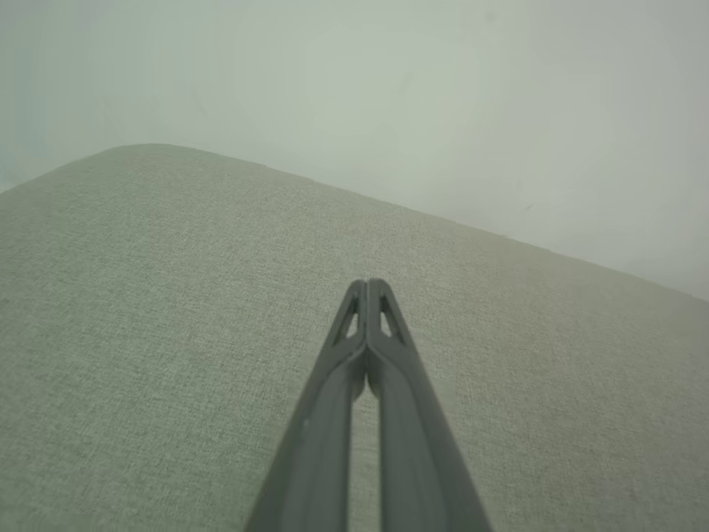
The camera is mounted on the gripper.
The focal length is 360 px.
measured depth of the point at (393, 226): 39.0 cm
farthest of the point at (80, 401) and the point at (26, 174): the point at (26, 174)
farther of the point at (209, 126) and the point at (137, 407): the point at (209, 126)
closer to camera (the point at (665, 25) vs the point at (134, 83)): the point at (665, 25)
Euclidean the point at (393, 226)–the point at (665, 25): 50.4 cm
